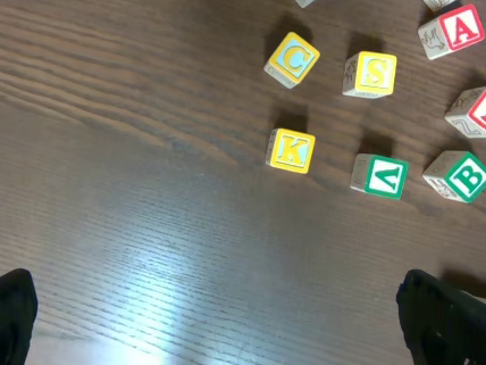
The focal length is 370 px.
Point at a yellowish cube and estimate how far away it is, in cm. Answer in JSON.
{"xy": [293, 59], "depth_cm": 28.3}
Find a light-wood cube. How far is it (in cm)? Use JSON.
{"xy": [482, 110], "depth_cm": 28.4}
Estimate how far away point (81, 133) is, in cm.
31.5
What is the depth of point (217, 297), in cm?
32.2
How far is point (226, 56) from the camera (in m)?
0.311
